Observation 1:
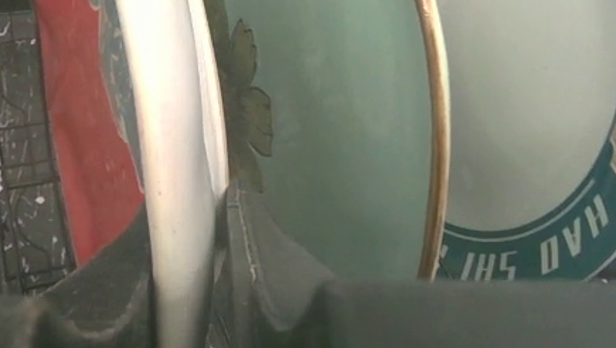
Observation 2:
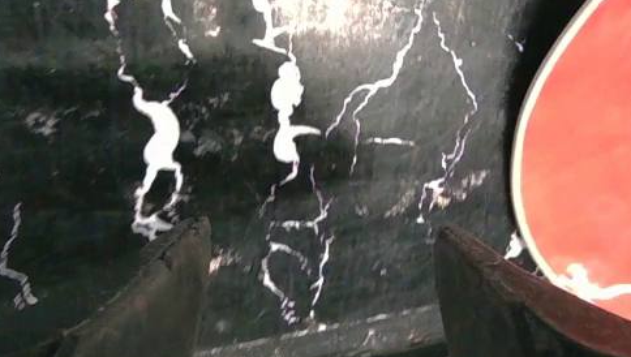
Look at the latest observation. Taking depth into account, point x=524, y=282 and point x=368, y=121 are 7.3 centimeters apart.
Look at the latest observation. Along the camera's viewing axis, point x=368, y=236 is 18.5 centimeters out.
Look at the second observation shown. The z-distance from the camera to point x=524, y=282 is 10.1 centimeters.
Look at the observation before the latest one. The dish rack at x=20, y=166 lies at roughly 47.0 centimeters from the camera.
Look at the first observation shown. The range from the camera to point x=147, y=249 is 9.8 centimeters.
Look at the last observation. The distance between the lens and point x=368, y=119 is 16.1 centimeters.
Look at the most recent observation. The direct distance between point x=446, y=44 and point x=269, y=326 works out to 10.7 centimeters.
